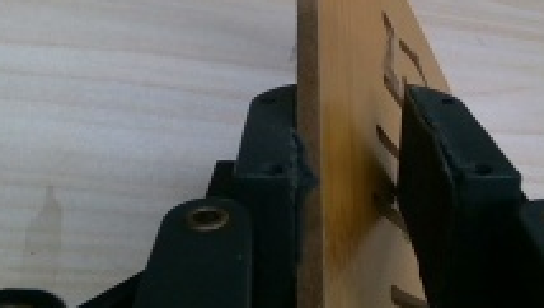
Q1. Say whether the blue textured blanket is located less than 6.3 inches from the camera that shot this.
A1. The camera can't see the blue textured blanket from here.

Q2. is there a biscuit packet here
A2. no

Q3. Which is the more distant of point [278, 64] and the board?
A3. Of point [278, 64] and the board, the camera is farther from point [278, 64].

